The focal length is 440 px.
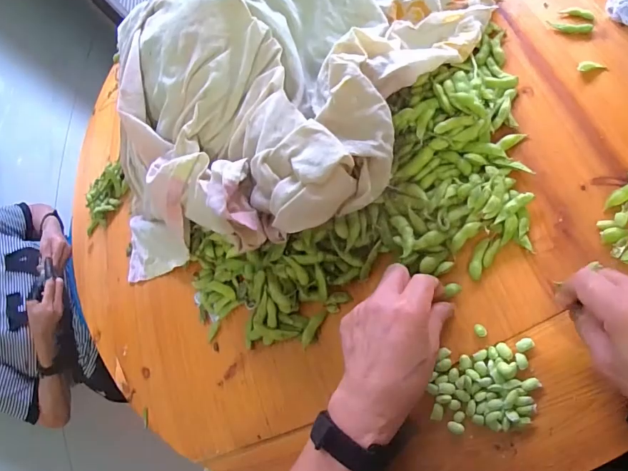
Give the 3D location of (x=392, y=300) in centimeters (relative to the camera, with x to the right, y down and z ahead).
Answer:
(5.7, 4.8, 31.9)

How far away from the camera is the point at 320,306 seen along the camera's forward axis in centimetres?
43.8

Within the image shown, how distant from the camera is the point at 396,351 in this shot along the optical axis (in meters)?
0.301

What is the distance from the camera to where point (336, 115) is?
369mm

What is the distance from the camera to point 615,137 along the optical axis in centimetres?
33.8

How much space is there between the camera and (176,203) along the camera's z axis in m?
0.439

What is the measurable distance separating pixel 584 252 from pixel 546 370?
10.9 cm

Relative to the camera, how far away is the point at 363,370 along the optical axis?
1.016 feet

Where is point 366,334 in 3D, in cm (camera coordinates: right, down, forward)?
(3.7, 7.3, 31.9)

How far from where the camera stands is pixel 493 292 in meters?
0.359

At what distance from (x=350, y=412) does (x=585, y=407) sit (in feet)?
0.635

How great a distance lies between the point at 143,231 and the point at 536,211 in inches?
19.08

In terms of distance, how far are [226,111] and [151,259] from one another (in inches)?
9.88

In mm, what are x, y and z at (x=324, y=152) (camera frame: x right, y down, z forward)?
(7, -66, 355)

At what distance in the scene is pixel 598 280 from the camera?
24.5 cm

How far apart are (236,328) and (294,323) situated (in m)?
0.085

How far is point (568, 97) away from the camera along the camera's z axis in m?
0.376

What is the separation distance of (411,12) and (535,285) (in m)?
0.326
